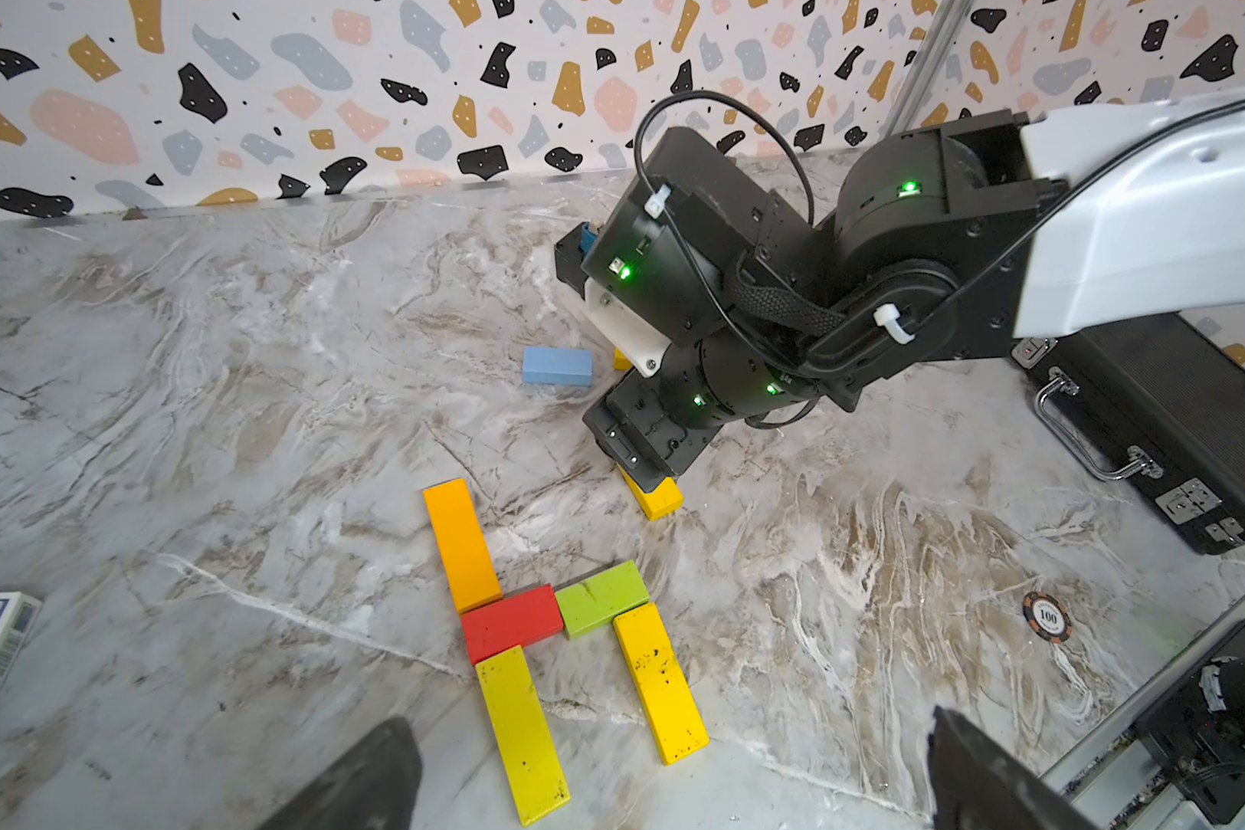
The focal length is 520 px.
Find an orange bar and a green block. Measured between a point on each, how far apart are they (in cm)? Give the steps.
Orange bar: pixel (463, 542), depth ≈ 35.6 cm
Green block: pixel (601, 597), depth ≈ 35.4 cm
Gap across the image ≈ 10.2 cm
Depth gap = 35.6 - 35.4 = 0.2 cm
Total distance = √(gap across the image² + depth gap²) = √(10.2² + 0.2²) = 10.2 cm
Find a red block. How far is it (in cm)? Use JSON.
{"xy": [510, 621], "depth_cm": 33.5}
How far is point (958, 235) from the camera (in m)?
0.172
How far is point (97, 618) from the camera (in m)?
0.307
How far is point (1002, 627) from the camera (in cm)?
41.5
